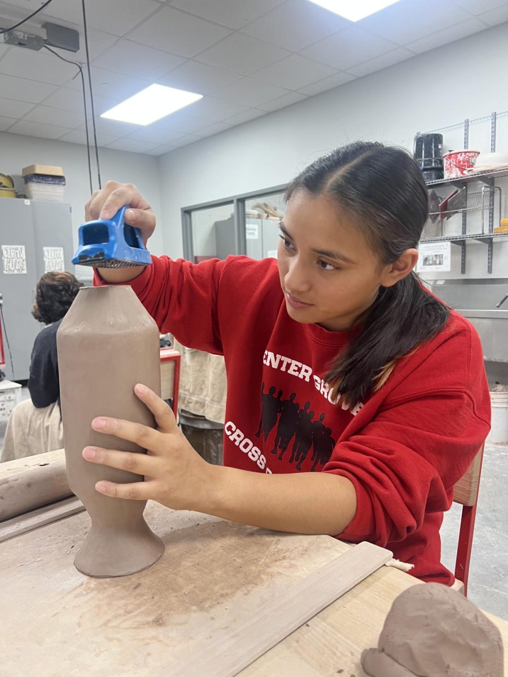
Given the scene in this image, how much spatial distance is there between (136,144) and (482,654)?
5.88 m

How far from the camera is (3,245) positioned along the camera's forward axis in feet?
14.9

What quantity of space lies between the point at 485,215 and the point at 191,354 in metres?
2.29

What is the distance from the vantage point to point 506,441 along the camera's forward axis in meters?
3.02

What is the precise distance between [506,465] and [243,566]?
2.48 m

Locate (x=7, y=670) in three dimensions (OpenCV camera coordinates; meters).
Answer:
(-0.23, 0.30, 0.45)

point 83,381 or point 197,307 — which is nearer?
point 83,381

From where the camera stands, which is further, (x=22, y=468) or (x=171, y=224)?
(x=171, y=224)

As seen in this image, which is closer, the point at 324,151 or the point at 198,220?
the point at 324,151

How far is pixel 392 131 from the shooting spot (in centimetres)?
373

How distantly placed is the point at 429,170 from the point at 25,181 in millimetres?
3774

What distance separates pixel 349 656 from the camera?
47 cm

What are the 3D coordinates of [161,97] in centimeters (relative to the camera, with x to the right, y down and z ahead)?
(-80, -207, 421)

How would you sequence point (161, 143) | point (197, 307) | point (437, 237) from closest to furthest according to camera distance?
point (197, 307)
point (437, 237)
point (161, 143)

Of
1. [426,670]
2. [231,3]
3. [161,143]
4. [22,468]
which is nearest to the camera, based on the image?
[426,670]

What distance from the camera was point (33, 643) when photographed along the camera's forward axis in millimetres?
479

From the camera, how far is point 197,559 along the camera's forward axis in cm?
62

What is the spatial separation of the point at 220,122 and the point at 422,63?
6.81ft

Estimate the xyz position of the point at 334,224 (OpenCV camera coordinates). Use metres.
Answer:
(0.12, -0.17, 0.71)

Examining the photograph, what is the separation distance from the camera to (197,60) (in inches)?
138

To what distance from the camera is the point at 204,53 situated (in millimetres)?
3387

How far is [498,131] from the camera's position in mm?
3201

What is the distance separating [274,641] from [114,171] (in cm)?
598
